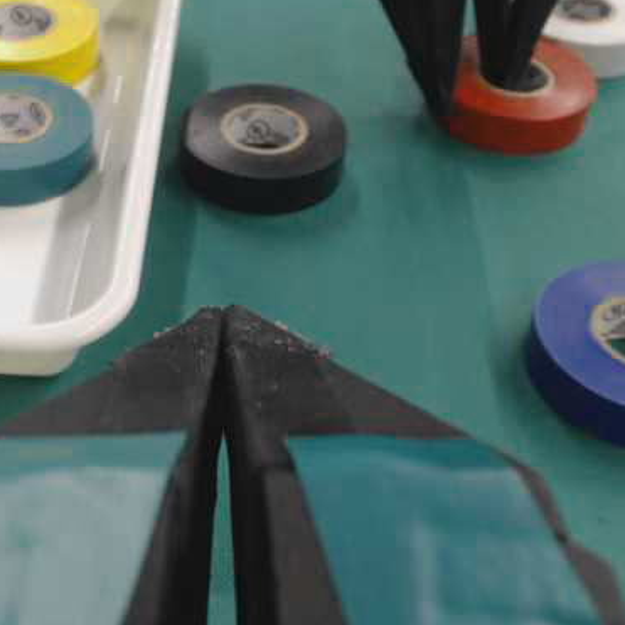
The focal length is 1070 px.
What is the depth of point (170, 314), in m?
0.369
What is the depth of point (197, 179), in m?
0.418
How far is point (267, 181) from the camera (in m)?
0.405
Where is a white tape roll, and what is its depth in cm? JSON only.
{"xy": [602, 19], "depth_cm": 50.6}
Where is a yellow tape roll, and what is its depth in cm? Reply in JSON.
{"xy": [26, 27], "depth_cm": 46.8}
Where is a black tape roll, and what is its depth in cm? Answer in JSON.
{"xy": [265, 145], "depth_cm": 42.5}
